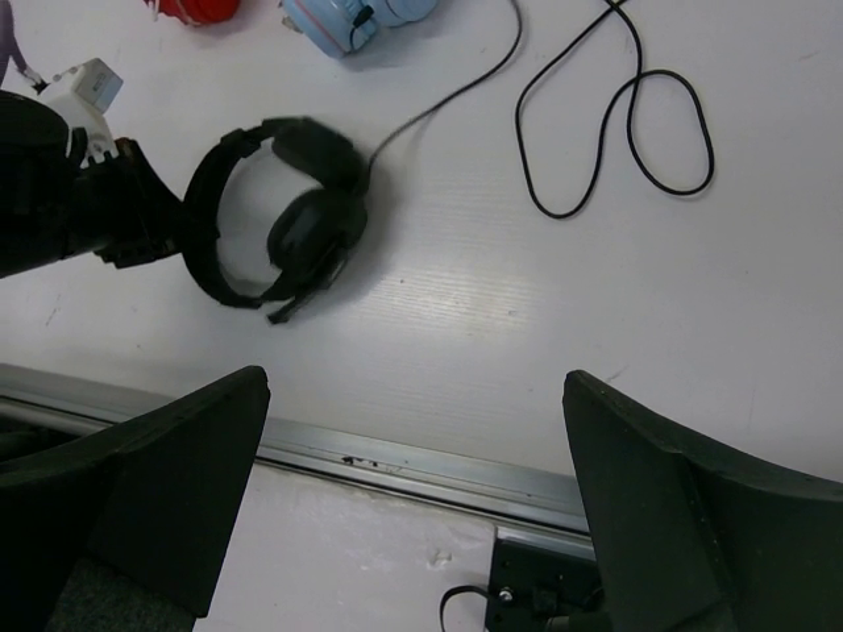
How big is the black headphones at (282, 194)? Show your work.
Real span: about 19.1 cm
Opposite edges: (220, 303), (323, 125)
Span in pixels = sqrt((323 - 220)^2 + (303 - 125)^2) = 206 px
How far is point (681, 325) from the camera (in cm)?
37.1
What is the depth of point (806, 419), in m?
0.341
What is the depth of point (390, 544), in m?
0.424
